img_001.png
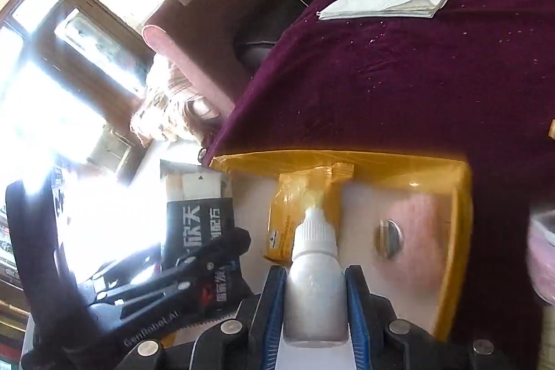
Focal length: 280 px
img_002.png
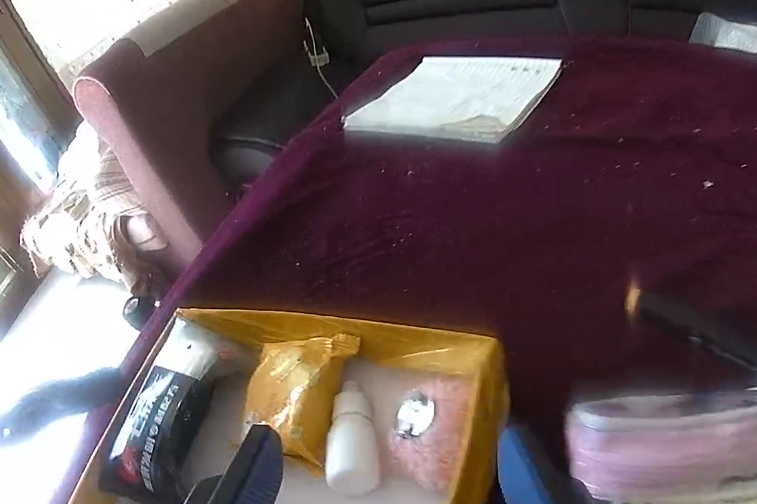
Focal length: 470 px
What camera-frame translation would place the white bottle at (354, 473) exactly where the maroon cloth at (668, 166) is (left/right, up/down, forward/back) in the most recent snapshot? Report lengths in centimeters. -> right 23.4 / up 19.2 / forward 9.0
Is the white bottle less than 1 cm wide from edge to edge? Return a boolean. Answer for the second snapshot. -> False
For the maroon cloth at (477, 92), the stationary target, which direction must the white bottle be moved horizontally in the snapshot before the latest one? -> right
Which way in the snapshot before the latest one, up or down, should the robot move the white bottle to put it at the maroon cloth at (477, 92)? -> up
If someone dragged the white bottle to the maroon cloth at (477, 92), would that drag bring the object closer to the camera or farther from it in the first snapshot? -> farther
